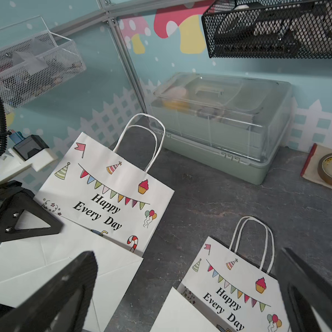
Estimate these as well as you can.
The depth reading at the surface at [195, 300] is 40.8 cm.
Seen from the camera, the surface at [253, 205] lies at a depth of 49.8 cm.
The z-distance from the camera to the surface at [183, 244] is 49.1 cm.
